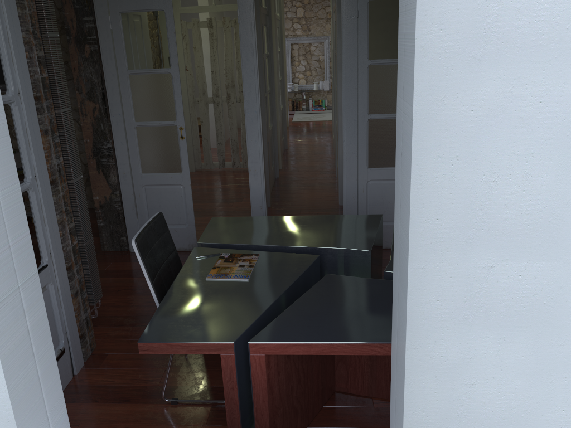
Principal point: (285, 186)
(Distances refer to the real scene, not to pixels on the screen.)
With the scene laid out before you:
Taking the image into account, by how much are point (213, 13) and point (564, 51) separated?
8035 mm

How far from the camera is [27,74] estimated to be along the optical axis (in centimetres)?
244

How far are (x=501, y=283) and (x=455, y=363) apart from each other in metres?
0.26

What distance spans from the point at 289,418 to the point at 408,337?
3.79 feet

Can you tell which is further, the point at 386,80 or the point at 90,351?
the point at 386,80

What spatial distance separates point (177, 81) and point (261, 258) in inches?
77.5

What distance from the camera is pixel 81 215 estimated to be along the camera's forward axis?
113 inches

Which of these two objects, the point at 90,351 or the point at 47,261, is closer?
the point at 47,261

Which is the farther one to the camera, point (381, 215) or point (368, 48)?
point (368, 48)

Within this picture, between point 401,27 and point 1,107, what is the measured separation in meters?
0.96

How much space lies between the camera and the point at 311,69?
12134 millimetres

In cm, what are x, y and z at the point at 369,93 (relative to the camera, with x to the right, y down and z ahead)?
(68, -74, 397)

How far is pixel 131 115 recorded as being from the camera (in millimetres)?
4143

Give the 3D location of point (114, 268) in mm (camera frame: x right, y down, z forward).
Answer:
(-1458, 697, 4200)

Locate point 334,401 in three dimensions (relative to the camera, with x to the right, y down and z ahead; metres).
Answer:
(0.25, 1.11, 2.56)

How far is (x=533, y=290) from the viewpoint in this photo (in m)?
1.25

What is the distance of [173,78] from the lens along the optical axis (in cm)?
403

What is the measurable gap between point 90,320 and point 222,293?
1177 mm

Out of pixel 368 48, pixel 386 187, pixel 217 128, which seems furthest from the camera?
pixel 217 128

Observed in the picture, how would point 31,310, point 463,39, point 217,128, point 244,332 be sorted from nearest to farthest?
point 463,39 < point 31,310 < point 244,332 < point 217,128

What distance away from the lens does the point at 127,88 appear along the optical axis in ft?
13.4

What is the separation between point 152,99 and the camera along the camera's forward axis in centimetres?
410

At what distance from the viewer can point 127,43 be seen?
3984 millimetres
